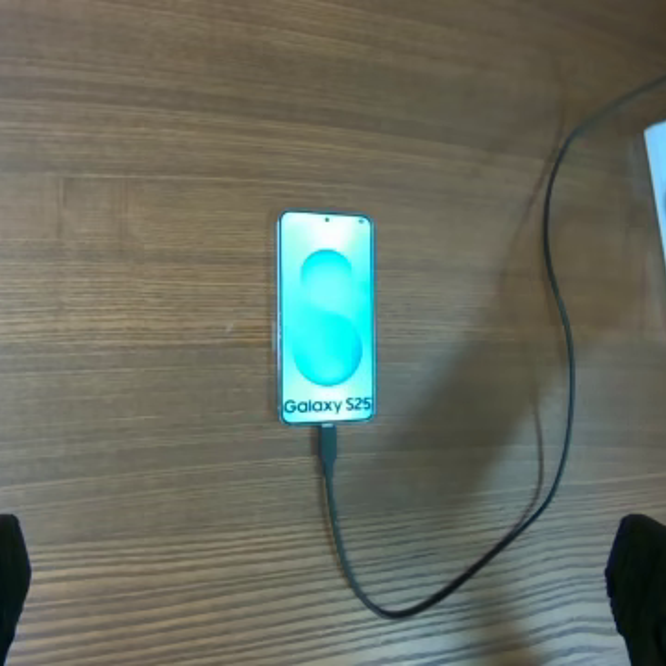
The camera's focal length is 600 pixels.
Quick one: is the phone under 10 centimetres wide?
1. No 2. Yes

2

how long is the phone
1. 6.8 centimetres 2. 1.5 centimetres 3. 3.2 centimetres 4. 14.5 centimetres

4

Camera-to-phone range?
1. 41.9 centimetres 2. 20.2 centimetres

1

